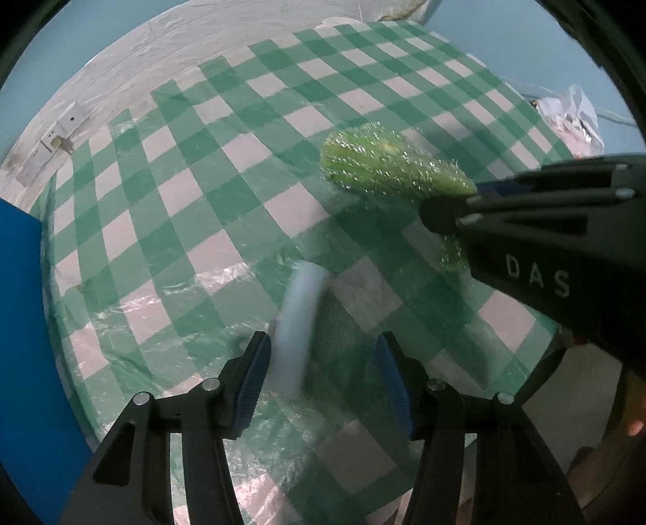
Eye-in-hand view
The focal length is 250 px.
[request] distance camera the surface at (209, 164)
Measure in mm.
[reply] Maybe 162mm.
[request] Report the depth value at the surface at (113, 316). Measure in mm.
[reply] 121mm or so.
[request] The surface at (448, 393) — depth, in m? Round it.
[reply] It's roughly 0.07m from the lens.
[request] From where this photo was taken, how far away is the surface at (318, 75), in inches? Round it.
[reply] The surface at (318, 75) sits about 8in away.
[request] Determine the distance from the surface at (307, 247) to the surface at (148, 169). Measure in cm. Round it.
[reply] The distance is about 15cm.
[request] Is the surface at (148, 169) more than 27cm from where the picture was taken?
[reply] no
